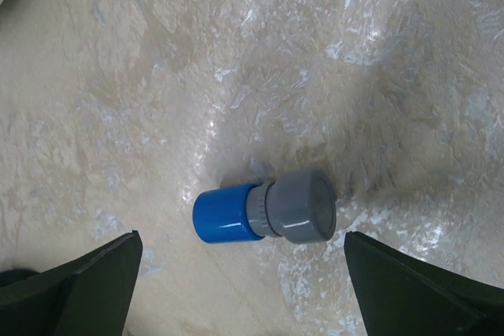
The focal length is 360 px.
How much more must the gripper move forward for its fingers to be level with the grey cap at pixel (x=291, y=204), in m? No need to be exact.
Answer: 0.01 meters
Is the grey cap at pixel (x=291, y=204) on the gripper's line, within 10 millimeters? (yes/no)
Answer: no
